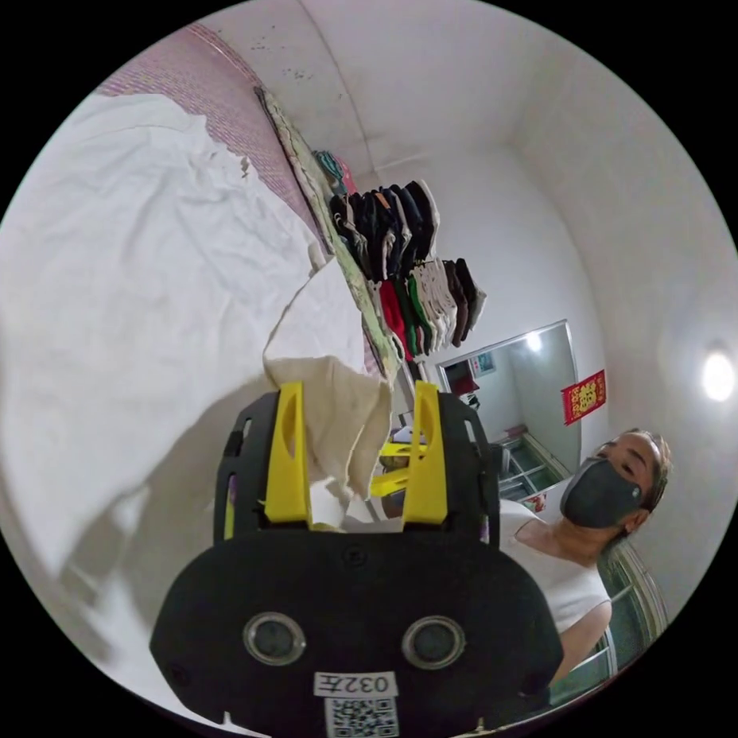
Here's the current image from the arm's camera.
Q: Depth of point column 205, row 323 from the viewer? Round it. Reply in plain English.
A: Approximately 0.15 meters.
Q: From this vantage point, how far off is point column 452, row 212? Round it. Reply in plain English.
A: The camera is 1.68 meters from point column 452, row 212.
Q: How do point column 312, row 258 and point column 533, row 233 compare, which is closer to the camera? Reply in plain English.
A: Point column 312, row 258 is nearer the lens.
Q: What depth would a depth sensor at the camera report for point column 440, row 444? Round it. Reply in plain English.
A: It's roughly 0.08 meters from the lens.
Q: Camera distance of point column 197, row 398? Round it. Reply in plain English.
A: It's about 0.12 meters away.
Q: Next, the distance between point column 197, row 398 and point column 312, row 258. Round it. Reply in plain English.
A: approx 0.43 meters
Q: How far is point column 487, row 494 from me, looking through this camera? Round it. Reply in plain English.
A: Estimated at 0.06 meters.
